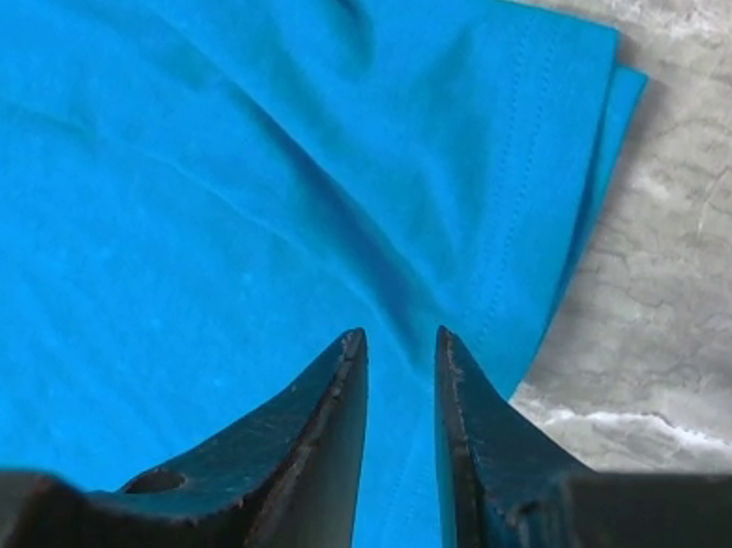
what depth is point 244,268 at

9.0 inches.

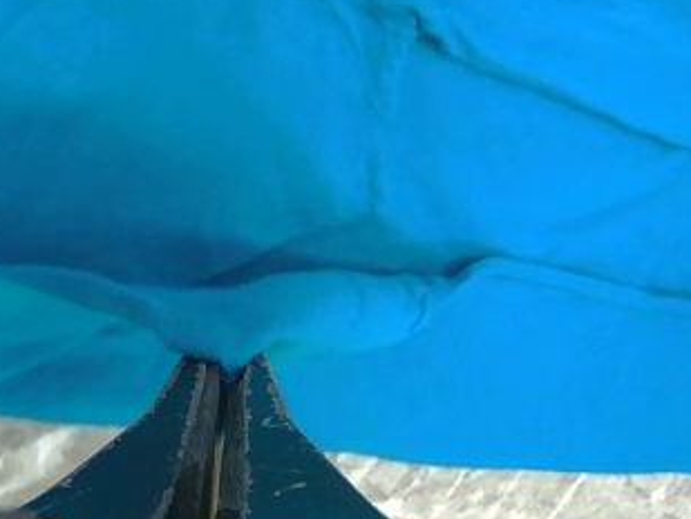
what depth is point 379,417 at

14.8 inches.

